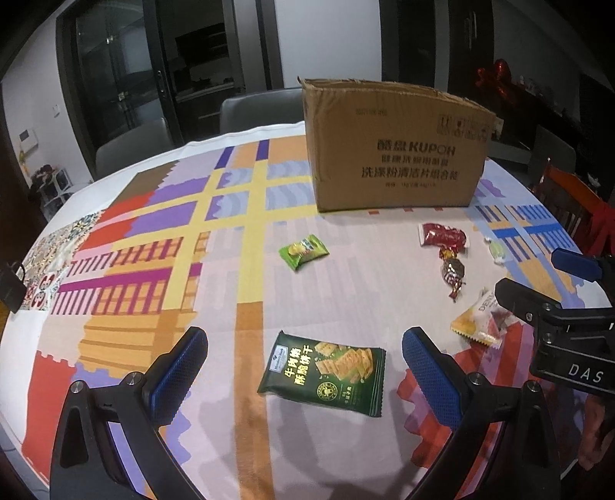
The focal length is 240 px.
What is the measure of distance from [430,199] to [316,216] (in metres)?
0.157

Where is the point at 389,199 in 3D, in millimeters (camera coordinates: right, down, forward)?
(107, -78, 277)

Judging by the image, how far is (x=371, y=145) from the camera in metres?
0.222

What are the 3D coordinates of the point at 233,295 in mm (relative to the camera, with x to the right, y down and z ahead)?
(-67, 33, 218)

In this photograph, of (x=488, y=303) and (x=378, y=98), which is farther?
(x=378, y=98)

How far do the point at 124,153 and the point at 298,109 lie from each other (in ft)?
2.175

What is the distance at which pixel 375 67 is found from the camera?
1.014m

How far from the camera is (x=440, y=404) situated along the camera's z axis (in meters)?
0.064

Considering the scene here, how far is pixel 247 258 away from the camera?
0.250m

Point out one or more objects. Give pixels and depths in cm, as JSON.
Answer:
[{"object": "red packet", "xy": [442, 235], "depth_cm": 23.0}, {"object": "small green candy", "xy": [304, 251], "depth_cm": 23.2}, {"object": "open cardboard box", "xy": [396, 154], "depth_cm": 22.9}, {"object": "dark green cracker packet", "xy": [323, 375], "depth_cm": 15.2}, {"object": "foil-wrapped chocolate", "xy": [454, 271], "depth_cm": 19.5}, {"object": "pale green candy", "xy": [497, 251], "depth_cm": 21.6}]

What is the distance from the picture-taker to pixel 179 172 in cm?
45.1

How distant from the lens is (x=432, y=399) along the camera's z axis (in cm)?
7.0

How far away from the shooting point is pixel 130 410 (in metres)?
0.046

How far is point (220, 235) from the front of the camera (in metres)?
0.280

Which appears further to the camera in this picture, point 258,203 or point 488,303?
point 258,203

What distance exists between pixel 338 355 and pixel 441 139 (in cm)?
24.8

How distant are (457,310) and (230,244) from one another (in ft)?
0.829

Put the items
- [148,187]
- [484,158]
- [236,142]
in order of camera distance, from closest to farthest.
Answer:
[484,158] < [148,187] < [236,142]
